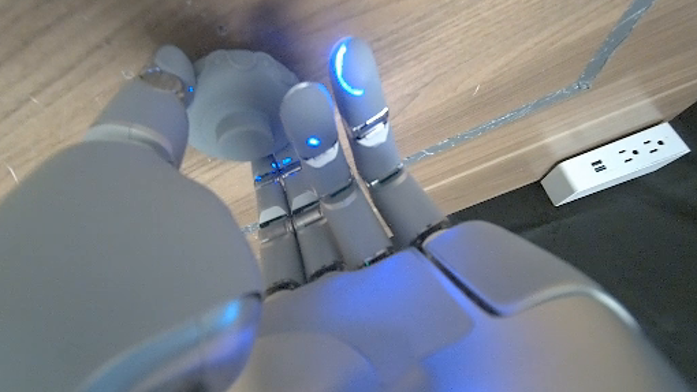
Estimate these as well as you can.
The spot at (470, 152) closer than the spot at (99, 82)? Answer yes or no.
No

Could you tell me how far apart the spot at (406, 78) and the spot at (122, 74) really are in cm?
14.8 cm

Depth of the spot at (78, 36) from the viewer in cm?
10.4 cm

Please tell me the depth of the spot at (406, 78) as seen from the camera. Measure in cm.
19.0 cm

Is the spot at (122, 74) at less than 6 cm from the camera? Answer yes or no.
No

